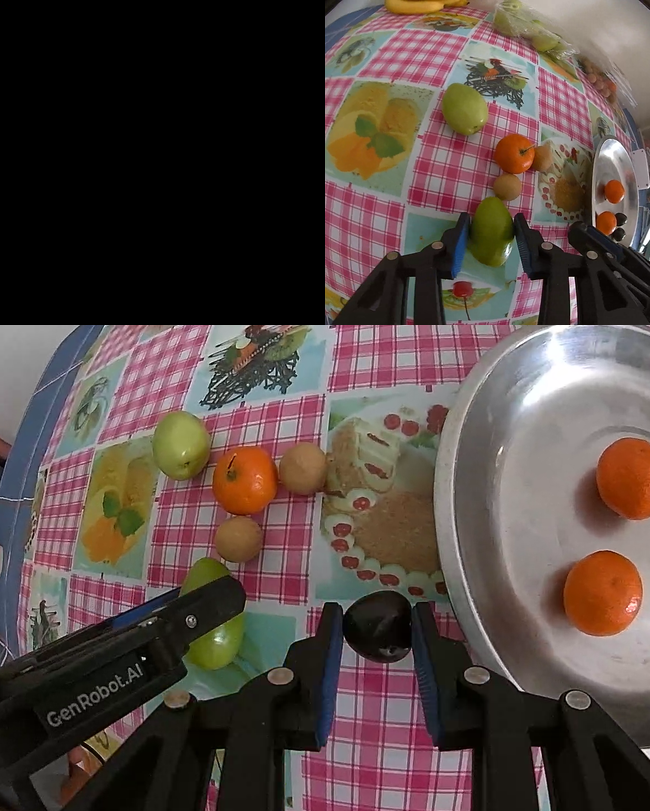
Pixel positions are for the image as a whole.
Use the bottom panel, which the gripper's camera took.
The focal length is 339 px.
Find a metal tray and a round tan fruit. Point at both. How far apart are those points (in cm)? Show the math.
Metal tray: pixel (462, 455), depth ≈ 13.9 cm
Round tan fruit: pixel (304, 469), depth ≈ 16.3 cm
Gap in the image plane ≈ 7.2 cm
Depth gap = 16.3 - 13.9 = 2.4 cm
Total distance = √(gap in the image plane² + depth gap²) = √(7.2² + 2.4²) = 7.6 cm
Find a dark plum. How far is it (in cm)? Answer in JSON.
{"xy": [377, 626], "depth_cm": 12.0}
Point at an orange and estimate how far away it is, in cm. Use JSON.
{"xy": [243, 479], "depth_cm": 16.0}
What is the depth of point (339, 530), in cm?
17.4
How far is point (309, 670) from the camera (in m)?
0.084
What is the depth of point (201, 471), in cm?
20.3
